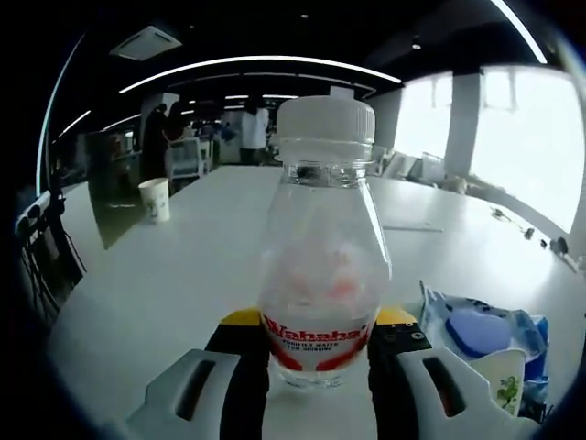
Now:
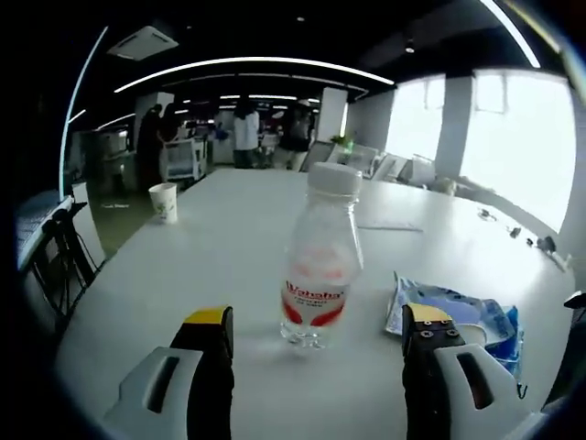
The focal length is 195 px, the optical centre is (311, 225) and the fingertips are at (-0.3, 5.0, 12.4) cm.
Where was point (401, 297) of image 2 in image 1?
[429, 314]
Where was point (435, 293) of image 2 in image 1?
[463, 305]
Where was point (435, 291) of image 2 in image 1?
[463, 303]
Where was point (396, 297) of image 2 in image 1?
[423, 314]
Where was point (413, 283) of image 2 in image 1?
[440, 295]
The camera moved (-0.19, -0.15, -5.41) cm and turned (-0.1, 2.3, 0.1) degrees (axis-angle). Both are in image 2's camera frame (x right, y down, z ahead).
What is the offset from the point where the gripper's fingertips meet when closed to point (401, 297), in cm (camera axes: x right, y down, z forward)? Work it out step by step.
Same point in image 1: (429, 314)
Lens distortion: too large to triangulate
Estimated depth ≈ 24.1 cm
Right of the camera ≈ 12.6 cm
Down from the camera ≈ 10.1 cm
From the fingertips = (right, down, depth) - fingertips = (12.6, 10.1, 24.1) - (-0.3, 5.0, 12.4) = (12.9, 5.1, 11.7) cm
Between the fingers? no
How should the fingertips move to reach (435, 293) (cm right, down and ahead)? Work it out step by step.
Same point in image 1: (463, 305)
Lens distortion: too large to triangulate
Estimated depth ≈ 25.2 cm
Right of the camera ≈ 19.7 cm
Down from the camera ≈ 10.8 cm
From the fingertips = (right, down, depth) - fingertips = (19.7, 10.8, 25.2) - (-0.3, 5.0, 12.4) = (20.0, 5.8, 12.8) cm
Between the fingers? no
